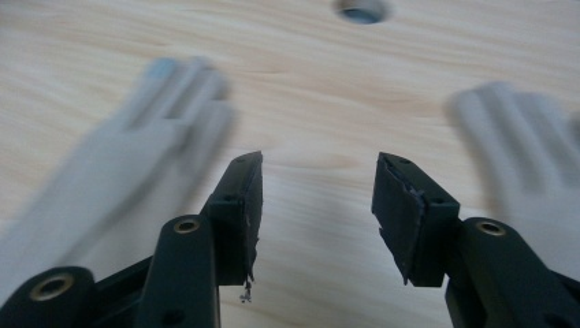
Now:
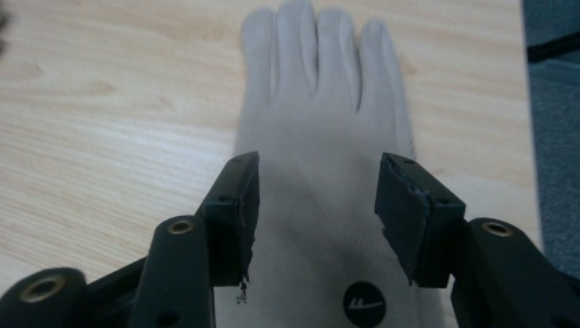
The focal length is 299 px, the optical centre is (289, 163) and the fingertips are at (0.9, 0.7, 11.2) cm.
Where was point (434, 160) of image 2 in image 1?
out of view
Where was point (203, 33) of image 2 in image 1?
[412, 108]
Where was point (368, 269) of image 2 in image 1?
out of view
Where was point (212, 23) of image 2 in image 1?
[416, 98]
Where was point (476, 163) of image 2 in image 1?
out of view
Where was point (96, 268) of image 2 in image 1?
out of view
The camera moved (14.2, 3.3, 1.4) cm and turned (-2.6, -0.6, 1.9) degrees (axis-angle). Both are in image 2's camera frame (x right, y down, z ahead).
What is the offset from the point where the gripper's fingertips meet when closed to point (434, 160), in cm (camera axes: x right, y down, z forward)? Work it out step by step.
In image 1: out of view, so can't triangulate
Depth by eye ≈ 14.4 cm
Right of the camera = (x - centre x) · depth / focal length = (434 - 289) · 14.4 / 299 = 7.0 cm
Down from the camera = (y - centre y) · depth / focal length = (160 - 163) · 14.4 / 299 = -0.1 cm
Offset = (right, down, depth) - fingertips = (7.0, -0.1, 14.4) - (0.9, 0.7, 11.2) = (6.1, -0.8, 3.2) cm
Between the fingers? no
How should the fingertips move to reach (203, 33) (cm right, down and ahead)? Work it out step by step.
In image 1: (412, 108)
Lens distortion: small
With the camera's turn undone = (412, 108) rotated by (2.6, 0.6, -1.9) degrees = (415, 89)
Disparity in x = 415 - 203 = 212 px
Pixels from centre = 415 - 289 = 126 px
Depth = (focal length · move right - pixels from centre · move ahead) / disparity = (299 · 14.2 - 126 · 1.4) / 212 = (4245.8 - 176.4) / 212 = 4069.4 / 212 = 19.2 cm
Right of the camera = (x - centre x) · depth / focal length = (203 - 289) · 19.2 / 299 = -5.5 cm
Down from the camera = (y - centre y) · depth / focal length = (33 - 163) · 19.2 / 299 = -8.3 cm
Offset = (right, down, depth) - fingertips = (-5.5, -8.3, 19.2) - (0.9, 0.7, 11.2) = (-6.4, -9.0, 8.0) cm
Between the fingers? no
